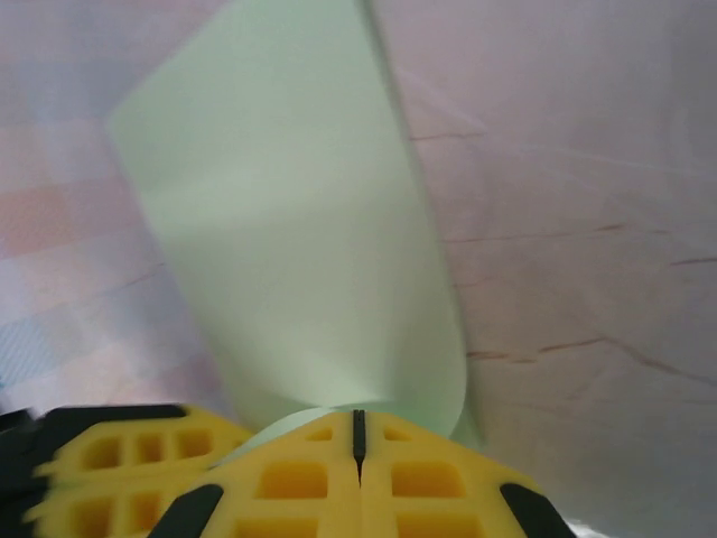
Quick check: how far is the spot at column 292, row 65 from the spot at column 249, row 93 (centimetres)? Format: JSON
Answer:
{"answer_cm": 1.5}
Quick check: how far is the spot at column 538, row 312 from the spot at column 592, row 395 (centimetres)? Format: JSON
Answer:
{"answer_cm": 1.6}
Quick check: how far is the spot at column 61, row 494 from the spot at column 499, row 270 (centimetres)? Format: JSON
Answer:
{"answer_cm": 11.7}
